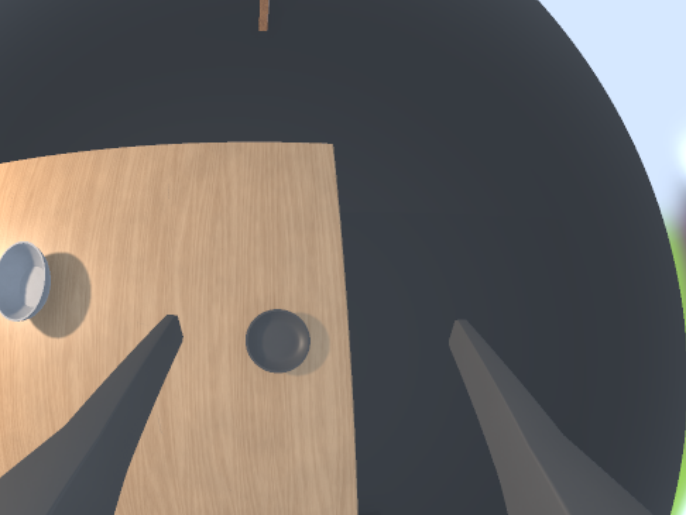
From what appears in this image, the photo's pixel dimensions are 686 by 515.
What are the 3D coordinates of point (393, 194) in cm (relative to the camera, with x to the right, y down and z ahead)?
(25.1, -31.3, 156.9)

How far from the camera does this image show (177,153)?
17.14 inches

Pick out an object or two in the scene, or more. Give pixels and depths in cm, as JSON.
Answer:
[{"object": "bowl", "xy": [277, 340], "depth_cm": 39.3}]

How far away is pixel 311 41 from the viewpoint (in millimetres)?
1798

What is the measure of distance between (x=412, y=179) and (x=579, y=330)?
1426 millimetres

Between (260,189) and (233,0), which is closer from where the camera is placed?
(260,189)

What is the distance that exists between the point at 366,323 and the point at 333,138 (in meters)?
0.935

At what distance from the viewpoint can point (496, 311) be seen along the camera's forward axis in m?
1.519

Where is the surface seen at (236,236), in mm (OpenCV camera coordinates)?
(-145, -28, 422)

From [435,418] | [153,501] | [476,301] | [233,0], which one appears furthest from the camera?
[233,0]

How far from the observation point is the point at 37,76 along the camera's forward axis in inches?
50.87

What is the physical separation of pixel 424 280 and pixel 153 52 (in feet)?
7.026

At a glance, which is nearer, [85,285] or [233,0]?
[85,285]

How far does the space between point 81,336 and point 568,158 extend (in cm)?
290.6

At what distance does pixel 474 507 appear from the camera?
3.960 ft

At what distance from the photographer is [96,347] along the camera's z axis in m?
0.333

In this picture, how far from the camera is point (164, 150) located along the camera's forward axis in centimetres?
43.2

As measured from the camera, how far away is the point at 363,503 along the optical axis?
3.704 ft
